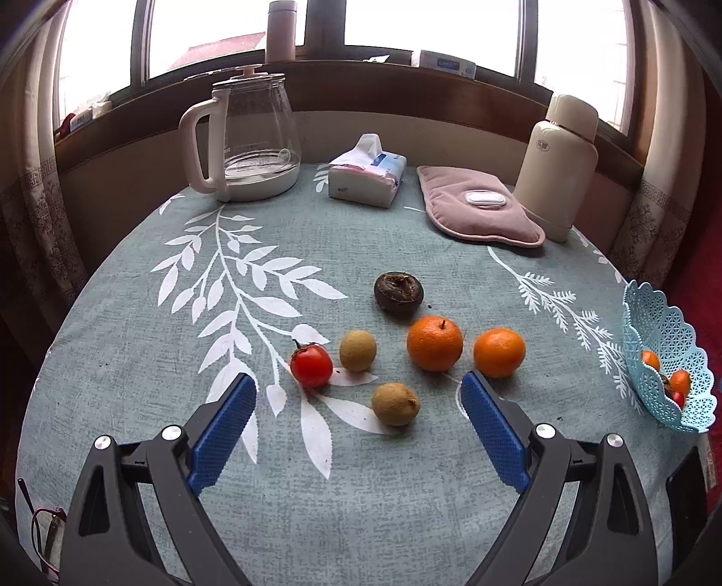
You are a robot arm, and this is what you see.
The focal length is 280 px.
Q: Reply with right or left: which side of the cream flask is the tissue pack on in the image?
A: Left.
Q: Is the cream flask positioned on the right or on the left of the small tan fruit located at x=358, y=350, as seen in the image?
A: Right.
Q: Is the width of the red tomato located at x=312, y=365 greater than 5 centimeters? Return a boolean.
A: False
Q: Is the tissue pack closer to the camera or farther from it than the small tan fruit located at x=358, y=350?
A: Farther.
